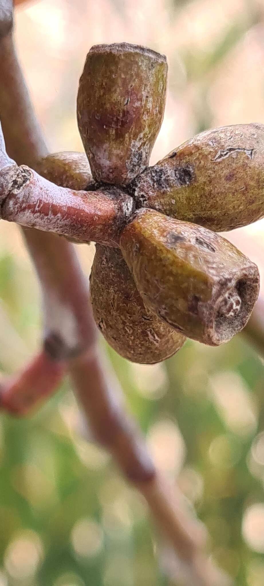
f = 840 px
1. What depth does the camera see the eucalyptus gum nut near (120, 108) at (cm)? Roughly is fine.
The depth is 8 cm.
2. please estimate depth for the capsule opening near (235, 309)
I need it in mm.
69 mm.
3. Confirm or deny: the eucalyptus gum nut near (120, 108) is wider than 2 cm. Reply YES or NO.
NO
